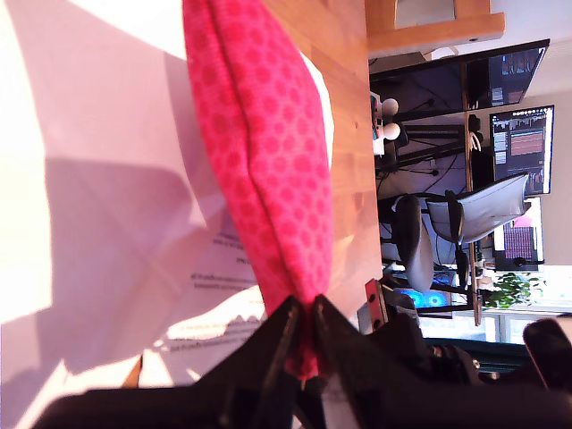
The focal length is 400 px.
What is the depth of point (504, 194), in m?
2.458
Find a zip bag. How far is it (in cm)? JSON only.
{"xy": [268, 171], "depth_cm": 12.3}
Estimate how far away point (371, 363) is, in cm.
8.8
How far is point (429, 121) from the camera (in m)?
2.912
